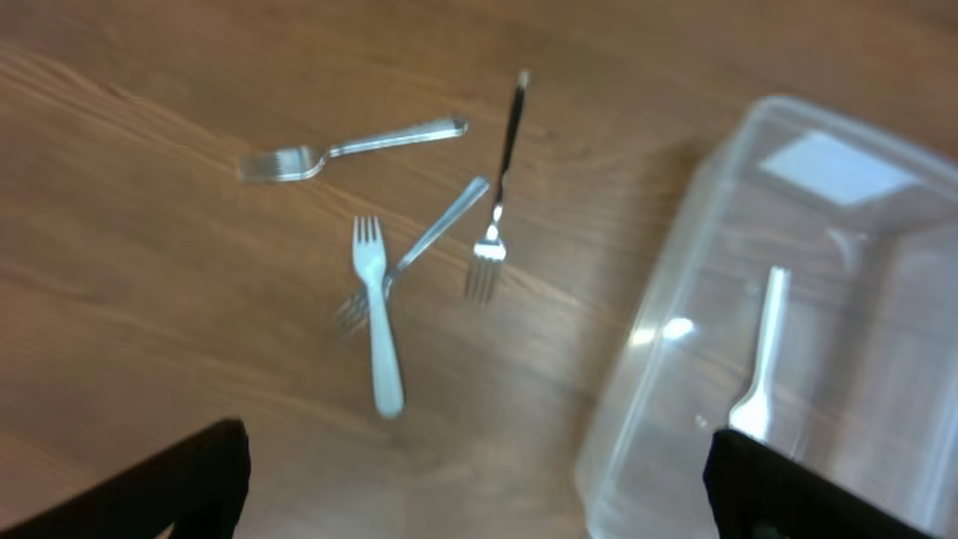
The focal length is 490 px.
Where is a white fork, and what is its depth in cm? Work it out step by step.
Location: (367, 232)
Endpoints: (364, 218), (389, 417)
Apparent span = sqrt((389 - 364)**2 + (417 - 218)**2) = 201 px
True span ~ 16.2 cm
Distance from the camera = focal length * true span / apparent span = 490 * 16.2 / 201 = 39.5 cm
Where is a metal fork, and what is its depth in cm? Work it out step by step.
Location: (294, 163)
Endpoints: (238, 174), (465, 132)
Apparent span = sqrt((465 - 238)**2 + (174 - 132)**2) = 231 px
True span ~ 19.4 cm
Distance from the camera = focal length * true span / apparent span = 490 * 19.4 / 231 = 41.2 cm
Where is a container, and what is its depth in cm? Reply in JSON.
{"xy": [819, 199], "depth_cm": 40.1}
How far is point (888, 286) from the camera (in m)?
0.41
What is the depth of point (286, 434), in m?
0.38
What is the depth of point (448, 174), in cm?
41.2
